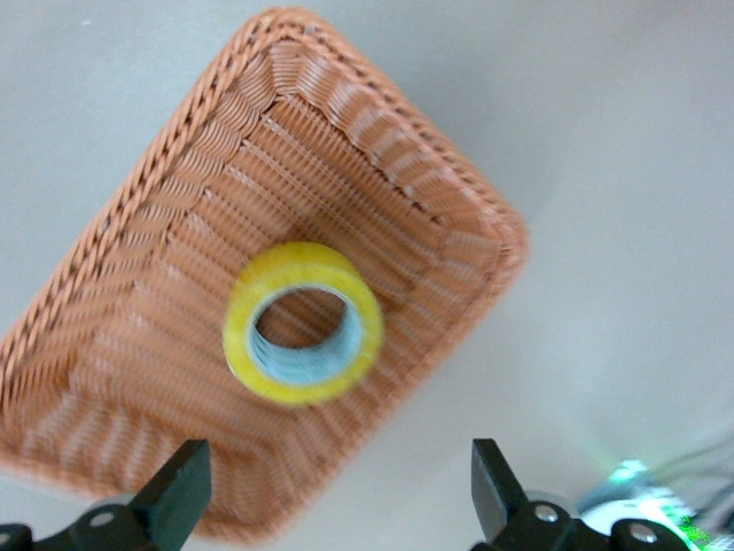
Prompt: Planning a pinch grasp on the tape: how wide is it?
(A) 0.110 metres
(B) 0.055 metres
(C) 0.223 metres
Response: A

